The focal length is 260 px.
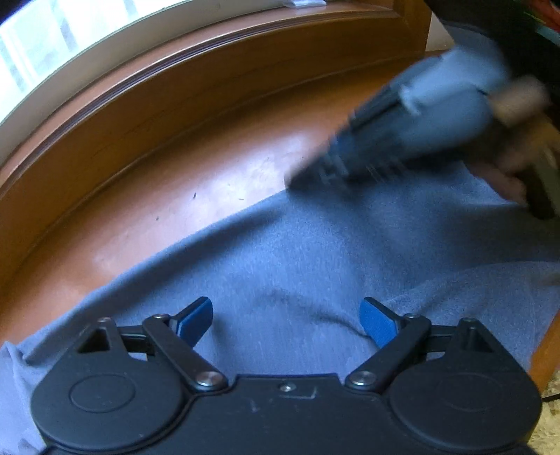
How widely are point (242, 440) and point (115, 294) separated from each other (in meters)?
0.151

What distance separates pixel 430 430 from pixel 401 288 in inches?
4.79

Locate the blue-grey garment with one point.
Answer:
(315, 252)

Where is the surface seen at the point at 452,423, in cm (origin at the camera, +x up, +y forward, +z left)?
(-3.9, 3.4, -3.5)

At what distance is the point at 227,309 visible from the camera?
0.489 feet

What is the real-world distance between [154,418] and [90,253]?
0.194 meters

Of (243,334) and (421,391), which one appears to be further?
(243,334)

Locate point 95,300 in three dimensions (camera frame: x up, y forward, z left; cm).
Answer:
(-4.6, 14.0, 13.0)

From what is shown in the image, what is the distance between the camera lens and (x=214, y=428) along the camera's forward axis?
39 mm

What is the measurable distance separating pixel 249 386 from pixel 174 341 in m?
0.032

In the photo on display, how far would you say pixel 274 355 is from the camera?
13.9 cm

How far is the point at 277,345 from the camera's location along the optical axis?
0.141m

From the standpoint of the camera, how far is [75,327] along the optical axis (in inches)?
5.18

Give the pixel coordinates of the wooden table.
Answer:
(210, 168)

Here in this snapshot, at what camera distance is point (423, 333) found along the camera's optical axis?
0.244ft

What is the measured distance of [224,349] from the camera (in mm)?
140

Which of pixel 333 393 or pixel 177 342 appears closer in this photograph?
pixel 333 393

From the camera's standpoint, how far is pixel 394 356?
0.062 metres
